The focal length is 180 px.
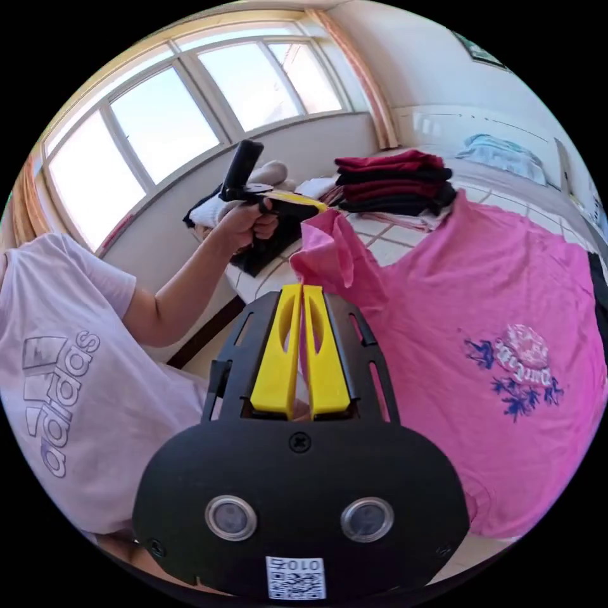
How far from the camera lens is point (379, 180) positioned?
380 millimetres

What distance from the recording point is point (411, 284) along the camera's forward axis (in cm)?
28.3

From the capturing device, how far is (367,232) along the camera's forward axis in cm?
46.2

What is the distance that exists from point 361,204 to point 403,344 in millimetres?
452

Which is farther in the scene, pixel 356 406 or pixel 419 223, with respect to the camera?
pixel 419 223

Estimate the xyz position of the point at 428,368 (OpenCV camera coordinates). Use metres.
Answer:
(0.171, 0.082, 0.202)

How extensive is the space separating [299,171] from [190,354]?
1848 mm

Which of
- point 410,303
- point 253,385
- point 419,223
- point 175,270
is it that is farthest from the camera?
point 175,270

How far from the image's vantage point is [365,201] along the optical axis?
46.7 centimetres

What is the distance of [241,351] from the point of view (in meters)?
0.076

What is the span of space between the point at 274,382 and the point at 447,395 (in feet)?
0.787

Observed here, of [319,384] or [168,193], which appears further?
[168,193]

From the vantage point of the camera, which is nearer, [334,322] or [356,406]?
[356,406]

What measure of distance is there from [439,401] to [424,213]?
0.449 metres

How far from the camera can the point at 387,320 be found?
0.875 feet

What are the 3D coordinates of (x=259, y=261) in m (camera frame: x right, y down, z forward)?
(-0.141, -0.149, 0.536)

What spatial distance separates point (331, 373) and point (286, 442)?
0.109 feet

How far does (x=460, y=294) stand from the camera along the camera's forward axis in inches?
9.33

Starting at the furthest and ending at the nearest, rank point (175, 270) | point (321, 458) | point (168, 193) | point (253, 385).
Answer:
1. point (175, 270)
2. point (168, 193)
3. point (253, 385)
4. point (321, 458)

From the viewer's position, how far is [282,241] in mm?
543

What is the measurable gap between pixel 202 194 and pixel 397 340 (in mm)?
1327

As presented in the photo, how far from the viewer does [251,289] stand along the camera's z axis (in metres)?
0.557

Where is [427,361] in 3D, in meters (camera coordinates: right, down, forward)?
(0.172, 0.073, 0.208)
